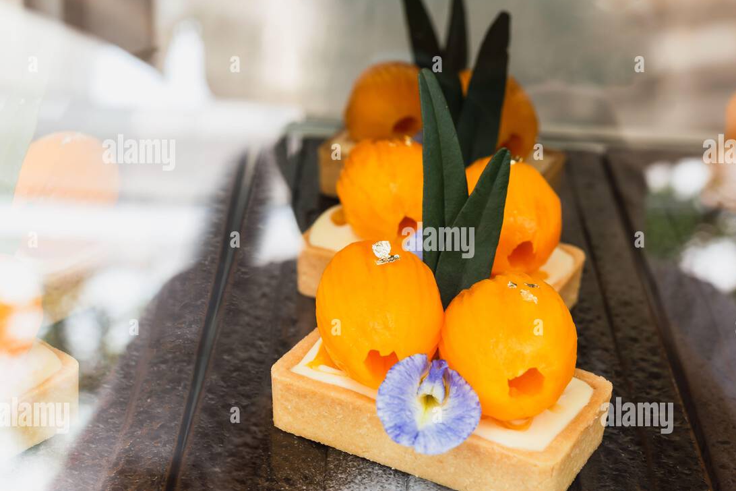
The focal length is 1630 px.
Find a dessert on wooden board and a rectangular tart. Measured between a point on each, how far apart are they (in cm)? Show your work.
Dessert on wooden board: at (447, 347), depth ~ 46.5 cm
Rectangular tart: at (460, 465), depth ~ 46.8 cm
Offset across the image ~ 3.4 cm
Depth offset = 46.8 - 46.5 = 0.3 cm
Straight-line distance = sqrt(offset across the image**2 + depth offset**2) = sqrt(3.4**2 + 0.3**2) = 3.4 cm
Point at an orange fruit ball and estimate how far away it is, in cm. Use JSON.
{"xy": [376, 311], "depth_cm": 46.1}
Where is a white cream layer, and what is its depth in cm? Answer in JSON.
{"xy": [486, 427], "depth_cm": 46.7}
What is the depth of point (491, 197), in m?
0.472
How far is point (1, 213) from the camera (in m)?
0.509
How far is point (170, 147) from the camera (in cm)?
64.3
